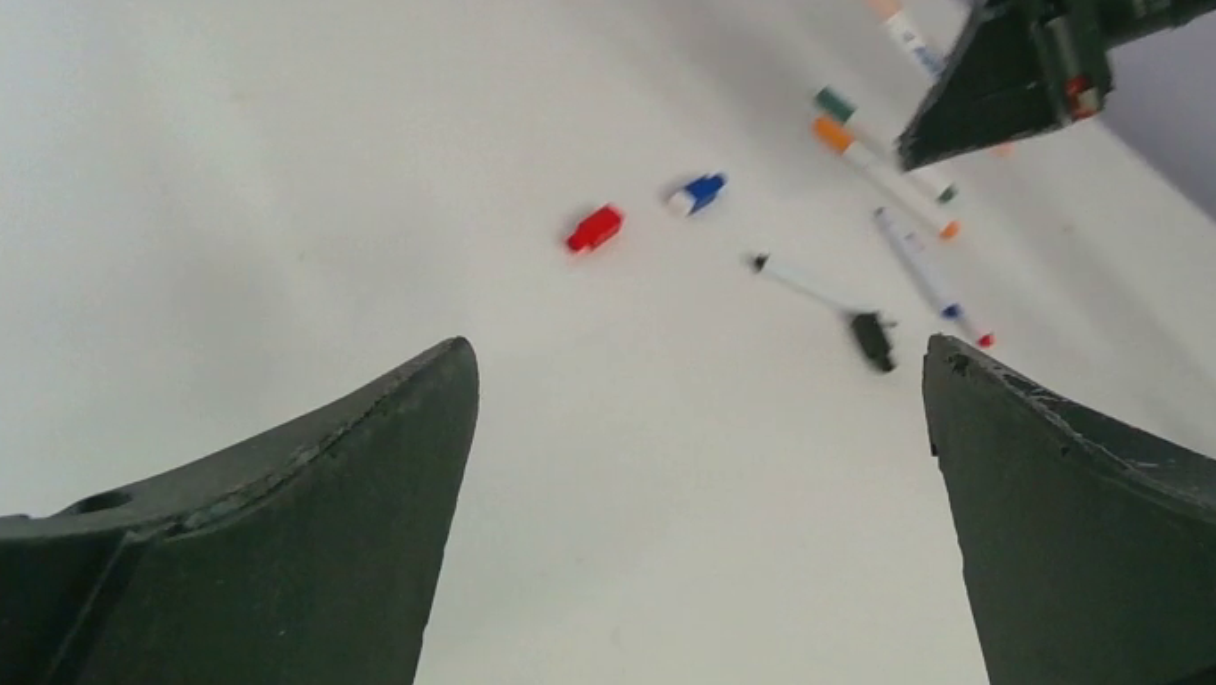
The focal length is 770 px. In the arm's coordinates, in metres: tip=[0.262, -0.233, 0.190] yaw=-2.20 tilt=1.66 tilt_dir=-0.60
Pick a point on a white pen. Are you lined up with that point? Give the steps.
White pen: pixel (901, 236)
Going straight down, the gripper lands at: (546, 655)
Gap right in the picture: about 0.184 m
Gap up in the picture: about 0.262 m
Picture right, in the arm's axes = (cos(yaw), sin(yaw)) = (cos(-2.20), sin(-2.20)) = (-0.589, -0.808)
Picture up, in the arm's axes = (-sin(yaw), cos(yaw)) = (0.808, -0.589)
Move = gap right * picture right + gap up * picture up = 0.184 * (-0.589, -0.808) + 0.262 * (0.808, -0.589) = (0.103, -0.303) m
New position = tip + move = (0.262, -0.233) + (0.103, -0.303) = (0.365, -0.536) m
Length of the move = sqrt(0.103^2 + (-0.303)^2) = 0.320 m
Lined up (within 0.02 m)? 0.320 >= 0.02, so no
